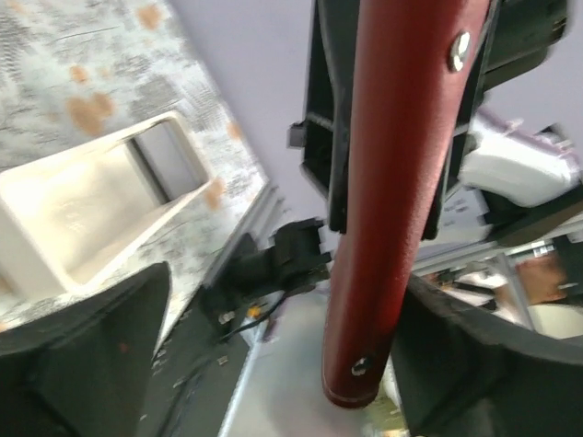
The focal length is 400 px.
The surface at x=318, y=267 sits 49.4 cm from the camera.
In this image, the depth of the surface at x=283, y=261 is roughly 50.5 cm.
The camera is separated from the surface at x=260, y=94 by 77.8 cm.
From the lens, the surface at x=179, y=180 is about 47.6 cm away.
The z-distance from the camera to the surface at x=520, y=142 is 36.6 cm.
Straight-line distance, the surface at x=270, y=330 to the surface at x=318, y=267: 17.6 cm.
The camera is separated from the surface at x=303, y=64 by 74.0 cm.
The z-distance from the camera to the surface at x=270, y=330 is 61.1 cm.
